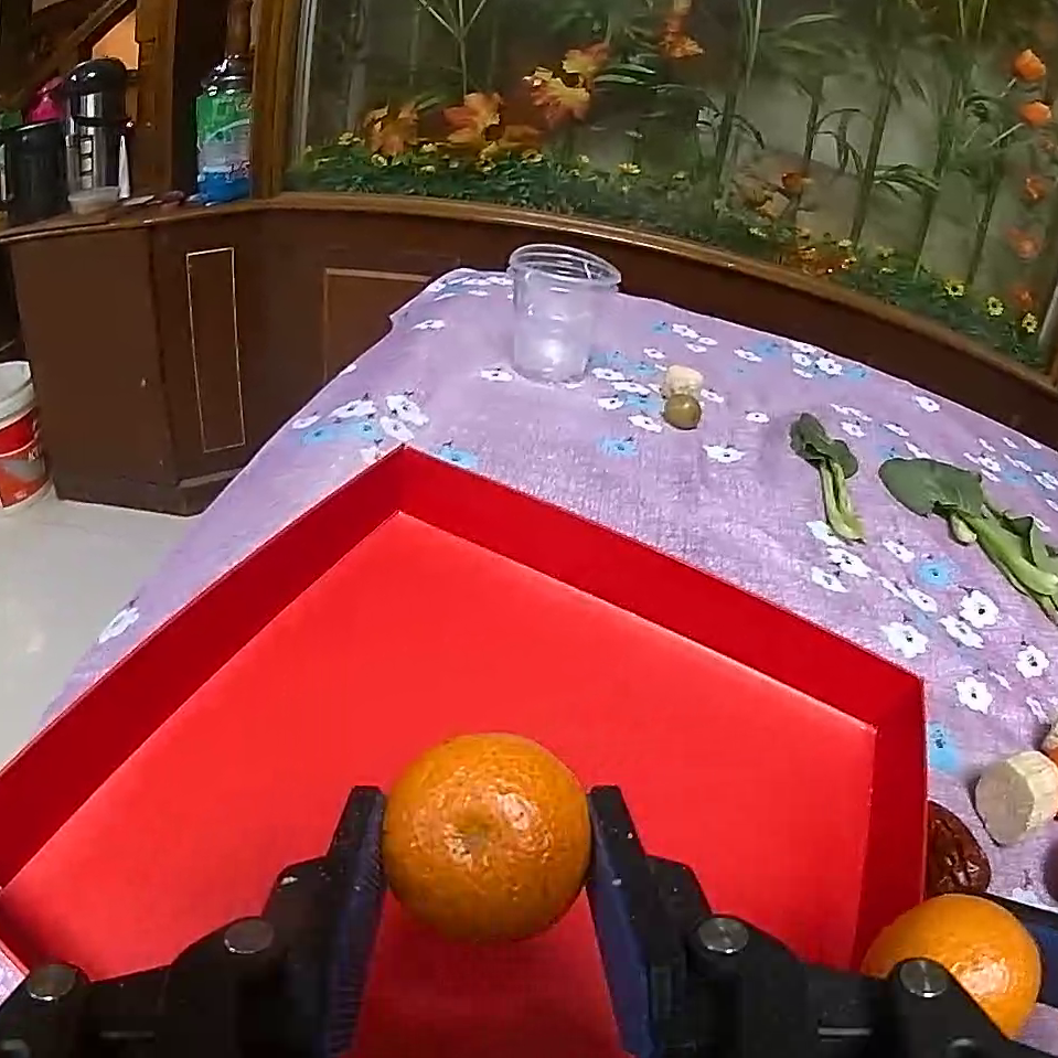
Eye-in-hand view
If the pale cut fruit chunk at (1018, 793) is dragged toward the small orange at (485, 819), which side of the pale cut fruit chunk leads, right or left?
Left
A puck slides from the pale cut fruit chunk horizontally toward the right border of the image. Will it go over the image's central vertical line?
No
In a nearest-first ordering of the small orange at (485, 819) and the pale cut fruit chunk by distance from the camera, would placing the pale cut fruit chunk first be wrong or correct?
Wrong
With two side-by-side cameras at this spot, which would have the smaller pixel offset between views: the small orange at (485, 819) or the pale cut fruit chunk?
The pale cut fruit chunk
